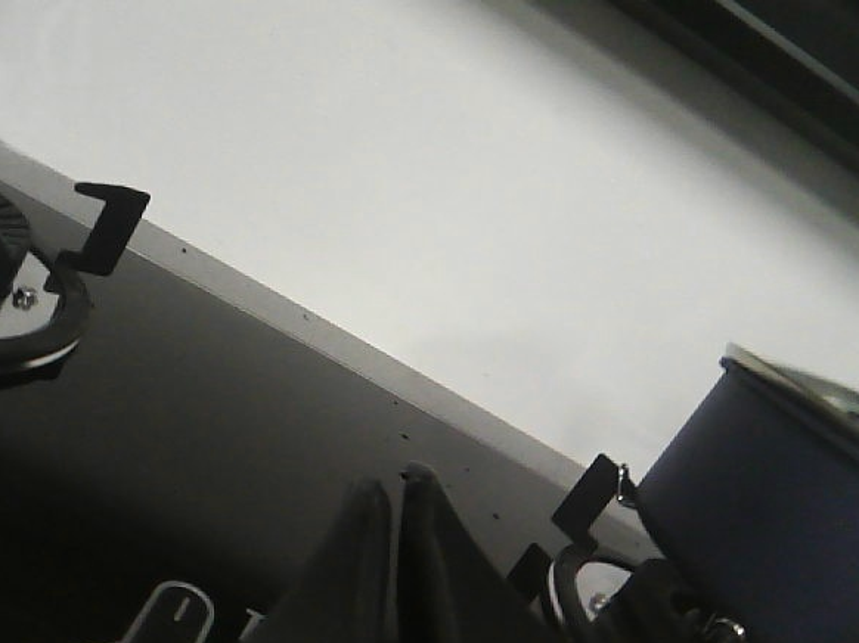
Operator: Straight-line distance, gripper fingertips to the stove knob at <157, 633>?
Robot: About 4.4 cm
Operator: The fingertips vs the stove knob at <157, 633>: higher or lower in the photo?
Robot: Higher
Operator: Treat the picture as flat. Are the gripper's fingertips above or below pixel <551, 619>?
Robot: Above
